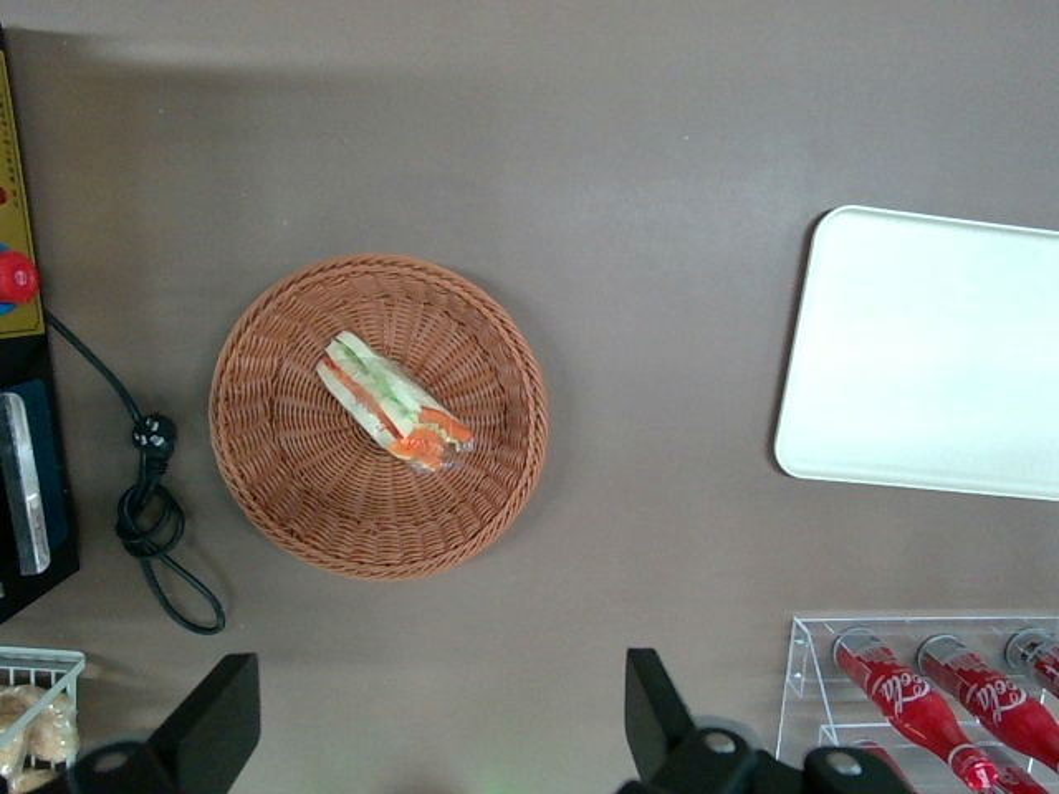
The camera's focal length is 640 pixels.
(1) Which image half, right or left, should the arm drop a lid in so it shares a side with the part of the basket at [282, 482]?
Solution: left
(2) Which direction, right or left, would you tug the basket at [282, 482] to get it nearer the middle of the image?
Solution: right
